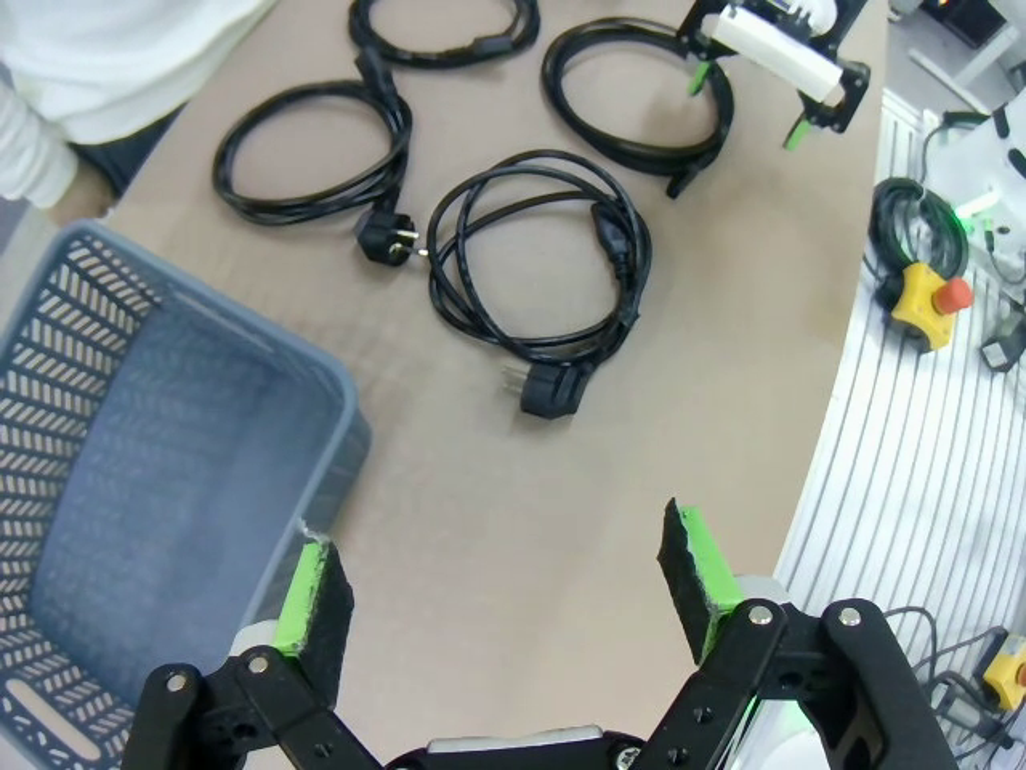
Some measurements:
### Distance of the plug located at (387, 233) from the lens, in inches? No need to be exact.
approx. 15 inches

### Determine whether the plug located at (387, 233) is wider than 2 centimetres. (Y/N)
Y

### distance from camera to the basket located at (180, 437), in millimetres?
approx. 365 millimetres

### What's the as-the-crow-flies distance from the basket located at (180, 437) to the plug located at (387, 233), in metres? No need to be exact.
approx. 0.21 metres

